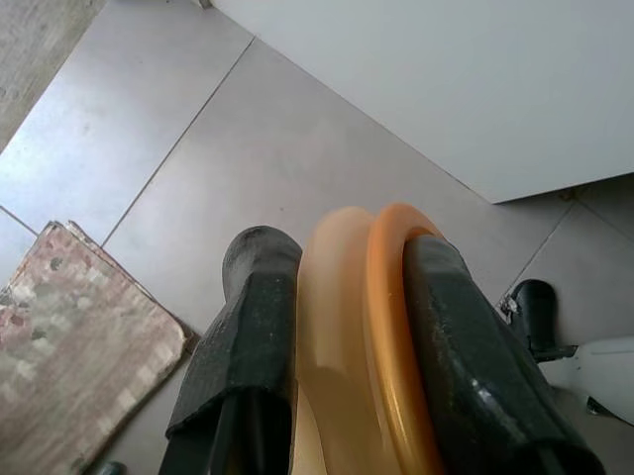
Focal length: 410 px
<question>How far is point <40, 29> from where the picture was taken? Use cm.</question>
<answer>76.1cm</answer>
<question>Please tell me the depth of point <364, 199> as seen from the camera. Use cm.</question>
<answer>66.9cm</answer>
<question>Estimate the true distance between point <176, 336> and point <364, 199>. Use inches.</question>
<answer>15.3in</answer>
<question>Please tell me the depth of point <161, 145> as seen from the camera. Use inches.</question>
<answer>27.2in</answer>
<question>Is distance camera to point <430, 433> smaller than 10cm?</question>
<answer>yes</answer>
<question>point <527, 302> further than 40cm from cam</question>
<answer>yes</answer>
